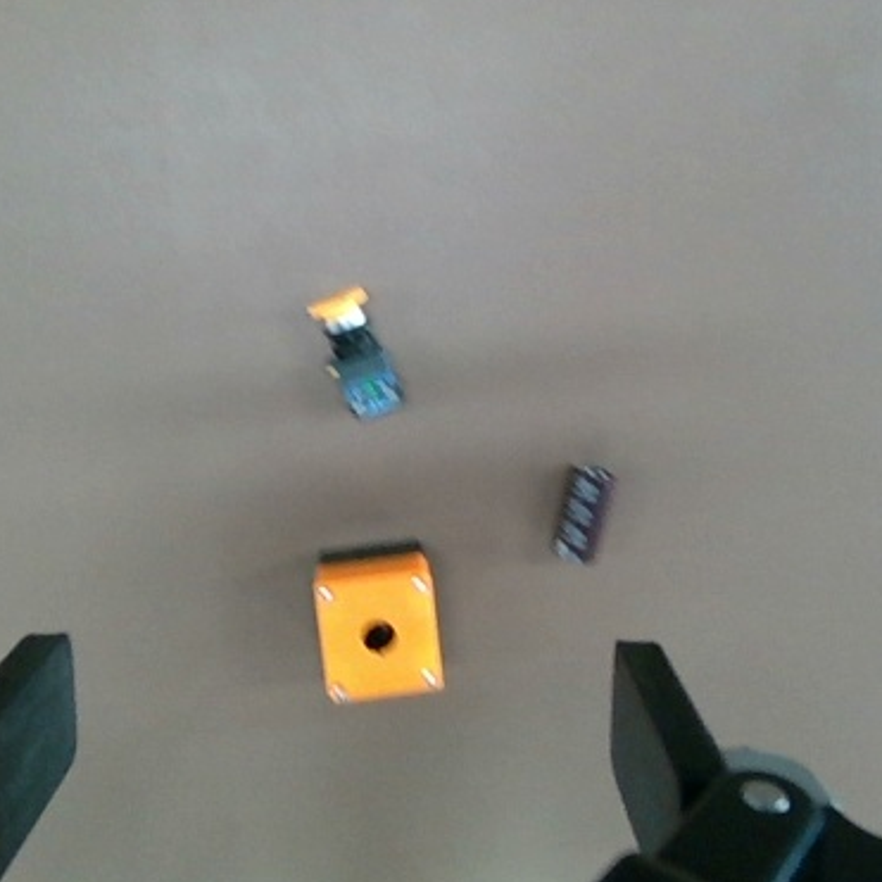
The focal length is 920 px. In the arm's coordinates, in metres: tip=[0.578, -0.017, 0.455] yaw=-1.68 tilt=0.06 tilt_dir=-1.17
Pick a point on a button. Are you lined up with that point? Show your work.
Button: at (357, 353)
Going straight down, the gripper lands at: (352, 366)
Error right in the picture ~ 0.003 m
Error up in the picture ~ 0.007 m
Picture right, in the arm's axes = (cos(yaw), sin(yaw)) = (cos(-1.68), sin(-1.68)) = (-0.109, -0.994)
Picture up, in the arm's axes = (-sin(yaw), cos(yaw)) = (0.994, -0.109)
Move = error right * picture right + error up * picture up = 0.003 * (-0.109, -0.994) + 0.007 * (0.994, -0.109) = (0.007, -0.004) m
New position = tip + move = (0.578, -0.017) + (0.007, -0.004) = (0.585, -0.021) m
Distance to move = sqrt(0.007**2 + (-0.004)**2) = 0.008 m
Lined up (within 0.02 m)? 0.008 < 0.02, so yes
